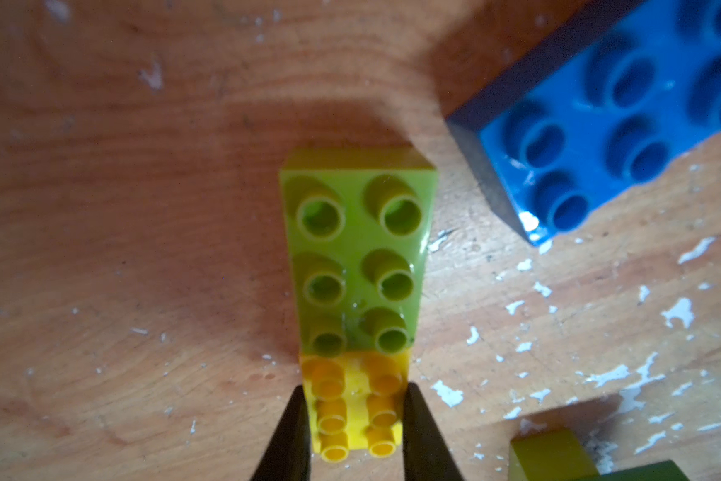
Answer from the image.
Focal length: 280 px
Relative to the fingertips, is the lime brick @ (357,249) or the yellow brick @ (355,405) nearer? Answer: yellow brick
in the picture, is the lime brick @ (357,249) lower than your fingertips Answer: no
